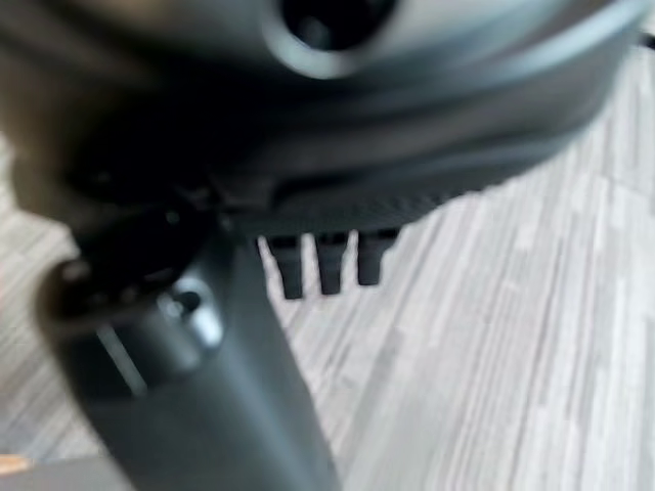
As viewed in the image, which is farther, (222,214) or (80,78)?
(222,214)

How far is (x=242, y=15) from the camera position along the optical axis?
1.53 inches

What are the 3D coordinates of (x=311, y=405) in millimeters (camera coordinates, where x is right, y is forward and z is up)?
(-4, 85, -41)

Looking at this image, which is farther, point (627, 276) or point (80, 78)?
point (627, 276)

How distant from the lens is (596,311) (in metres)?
0.581

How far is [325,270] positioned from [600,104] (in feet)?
0.320

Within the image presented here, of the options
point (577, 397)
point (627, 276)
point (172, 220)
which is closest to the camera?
point (172, 220)

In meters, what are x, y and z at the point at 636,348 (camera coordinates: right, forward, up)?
(0.568, 0.559, -0.170)

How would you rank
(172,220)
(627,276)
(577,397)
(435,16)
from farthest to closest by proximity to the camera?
(627,276), (577,397), (172,220), (435,16)

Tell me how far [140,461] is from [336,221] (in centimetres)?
6.1

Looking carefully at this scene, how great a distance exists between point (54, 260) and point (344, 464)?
62.7cm

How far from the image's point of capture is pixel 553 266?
612 mm

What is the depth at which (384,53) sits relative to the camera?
0.041m

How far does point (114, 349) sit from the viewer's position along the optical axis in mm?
46

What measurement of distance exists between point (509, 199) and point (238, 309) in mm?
745

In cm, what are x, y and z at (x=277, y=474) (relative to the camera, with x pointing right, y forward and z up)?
(-1.1, 6.9, -4.9)

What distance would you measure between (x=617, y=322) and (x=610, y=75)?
2.442 ft

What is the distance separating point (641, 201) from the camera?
694mm

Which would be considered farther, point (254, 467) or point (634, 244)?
point (634, 244)

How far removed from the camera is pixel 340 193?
58 millimetres

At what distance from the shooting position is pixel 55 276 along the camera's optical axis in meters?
0.054

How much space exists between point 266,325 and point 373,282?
0.083m

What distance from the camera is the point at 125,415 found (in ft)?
0.168
